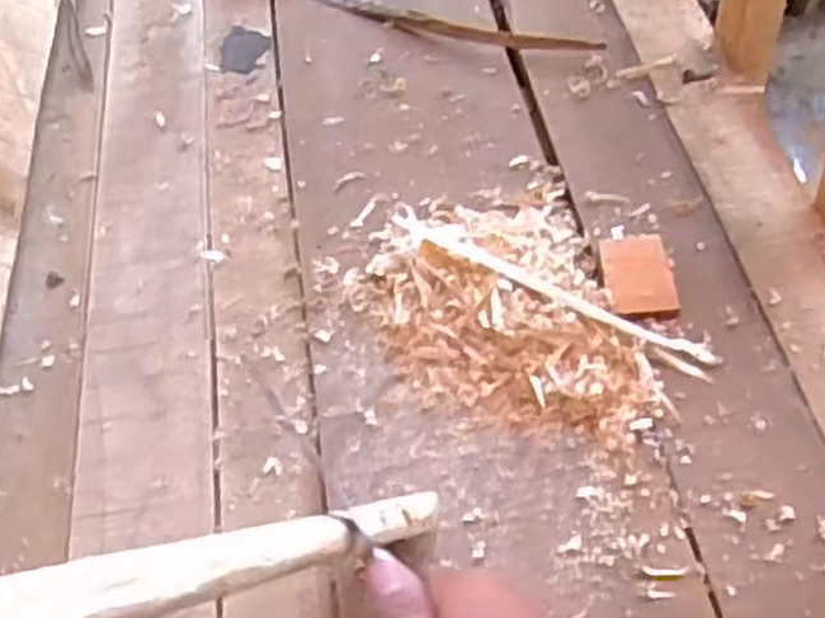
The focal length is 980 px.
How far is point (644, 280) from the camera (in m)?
0.641
